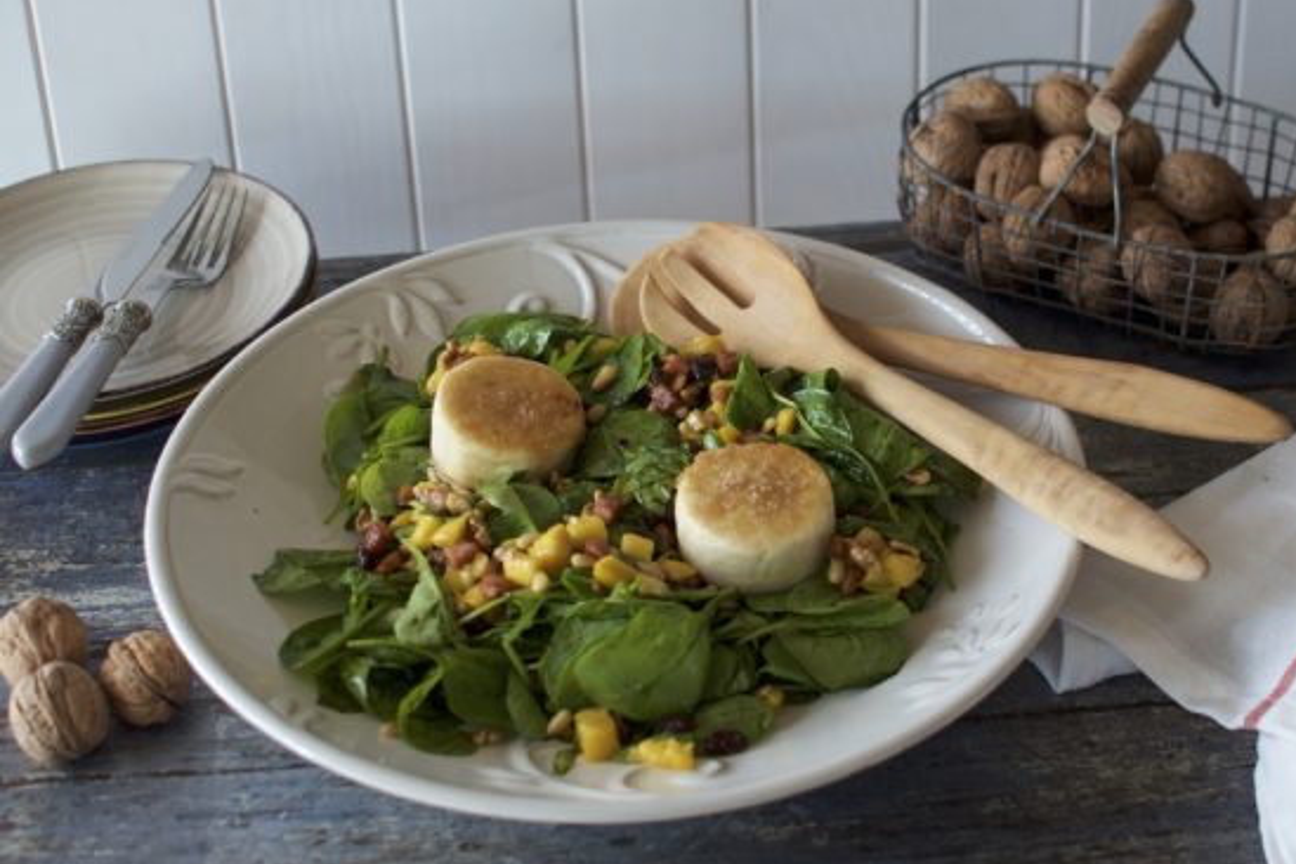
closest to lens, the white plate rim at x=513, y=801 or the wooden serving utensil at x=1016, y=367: The white plate rim.
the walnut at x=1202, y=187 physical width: 3.2 cm.
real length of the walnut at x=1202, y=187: 4.6 cm.
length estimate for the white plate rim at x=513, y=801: 33.0 cm.
